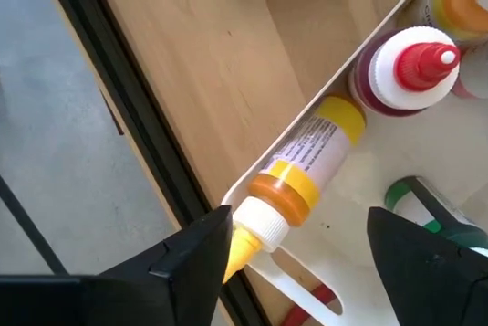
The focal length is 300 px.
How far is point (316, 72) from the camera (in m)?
0.193
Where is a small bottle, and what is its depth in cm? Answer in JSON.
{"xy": [288, 184], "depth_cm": 13.9}
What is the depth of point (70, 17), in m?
0.188
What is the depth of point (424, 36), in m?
0.095
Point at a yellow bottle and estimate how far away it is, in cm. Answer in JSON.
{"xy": [468, 18], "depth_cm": 11.0}
